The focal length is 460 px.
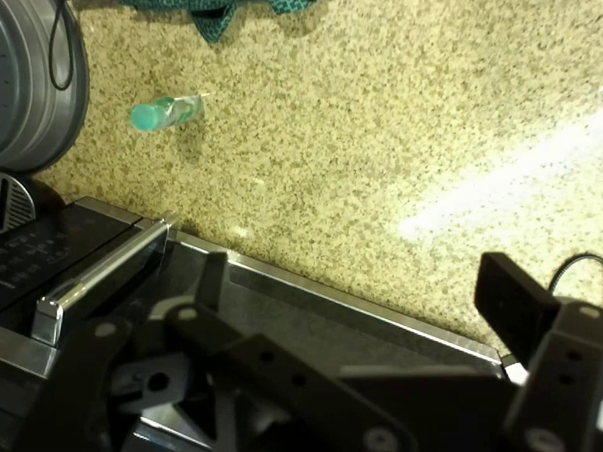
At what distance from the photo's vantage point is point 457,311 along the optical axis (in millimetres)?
540

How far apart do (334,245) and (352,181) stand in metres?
0.078

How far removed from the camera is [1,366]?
28.1 cm

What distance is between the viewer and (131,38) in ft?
1.621

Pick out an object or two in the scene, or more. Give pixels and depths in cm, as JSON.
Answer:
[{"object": "vertical silver handle", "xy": [106, 267], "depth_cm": 36.2}]

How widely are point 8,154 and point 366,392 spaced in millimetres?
536

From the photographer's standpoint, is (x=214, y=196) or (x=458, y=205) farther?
(x=214, y=196)

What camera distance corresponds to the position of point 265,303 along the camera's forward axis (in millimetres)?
461

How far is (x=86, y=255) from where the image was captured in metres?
0.424

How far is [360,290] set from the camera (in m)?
0.549

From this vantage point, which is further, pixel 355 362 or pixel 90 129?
pixel 90 129

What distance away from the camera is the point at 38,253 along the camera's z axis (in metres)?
0.402

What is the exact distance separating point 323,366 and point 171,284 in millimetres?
162

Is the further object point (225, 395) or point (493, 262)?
point (493, 262)

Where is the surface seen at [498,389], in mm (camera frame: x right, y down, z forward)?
(39, 33, 96)

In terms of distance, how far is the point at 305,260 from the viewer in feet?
1.794

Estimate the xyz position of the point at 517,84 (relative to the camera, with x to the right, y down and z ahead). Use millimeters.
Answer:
(206, -136, 457)

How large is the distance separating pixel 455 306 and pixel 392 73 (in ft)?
0.879
